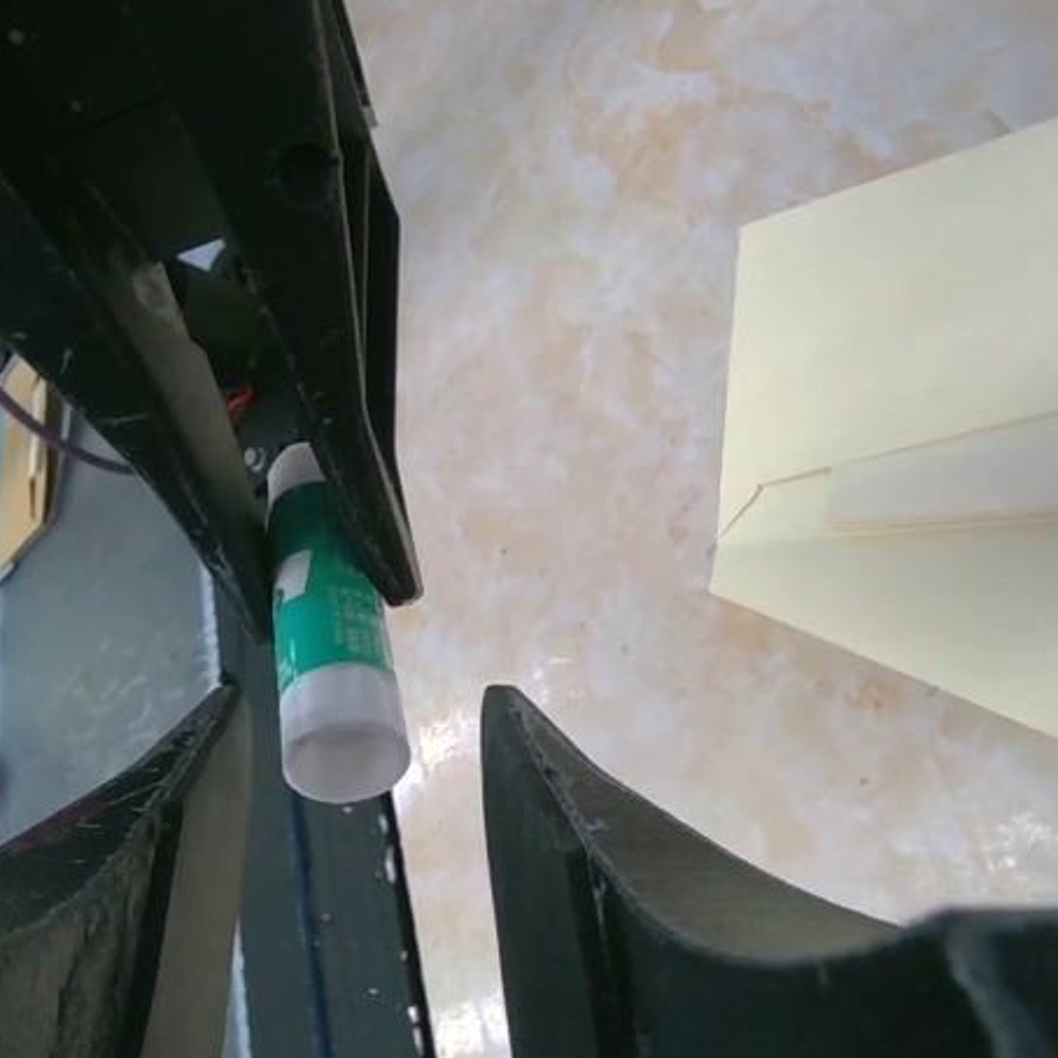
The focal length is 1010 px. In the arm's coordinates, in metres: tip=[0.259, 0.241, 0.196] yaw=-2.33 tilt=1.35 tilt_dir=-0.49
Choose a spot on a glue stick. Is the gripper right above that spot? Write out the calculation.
Glue stick: at (341, 721)
Spot straight below the gripper: (367, 705)
Offset right in the picture ≈ -0.002 m
Offset up in the picture ≈ -0.002 m
Picture right, in the arm's axes = (cos(yaw), sin(yaw)) = (cos(-2.33), sin(-2.33)) = (-0.688, -0.725)
Picture up, in the arm's axes = (-sin(yaw), cos(yaw)) = (0.725, -0.688)
Move = offset right × picture right + offset up × picture up = -0.002 × (-0.688, -0.725) + (-0.002) × (0.725, -0.688) = (0.000, 0.003) m
New position = tip + move = (0.259, 0.241) + (0.000, 0.003) = (0.259, 0.244) m
Distance to move = √(0.000² + 0.003²) = 0.003 m
Lined up (within 0.02 m)? 0.003 < 0.02, so yes
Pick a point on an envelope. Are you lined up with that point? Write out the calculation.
Envelope: at (1049, 488)
Spot straight below the gripper: (367, 705)
Offset right in the picture ≈ 0.049 m
Offset up in the picture ≈ 0.072 m
Picture right, in the arm's axes = (cos(yaw), sin(yaw)) = (cos(-2.33), sin(-2.33)) = (-0.688, -0.725)
Picture up, in the arm's axes = (-sin(yaw), cos(yaw)) = (0.725, -0.688)
Move = offset right × picture right + offset up × picture up = 0.049 × (-0.688, -0.725) + 0.072 × (0.725, -0.688) = (0.018, -0.085) m
New position = tip + move = (0.259, 0.241) + (0.018, -0.085) = (0.277, 0.156) m
Distance to move = √(0.018² + (-0.085)²) = 0.087 m
Lined up (within 0.02 m)? 0.087 ≥ 0.02, so no
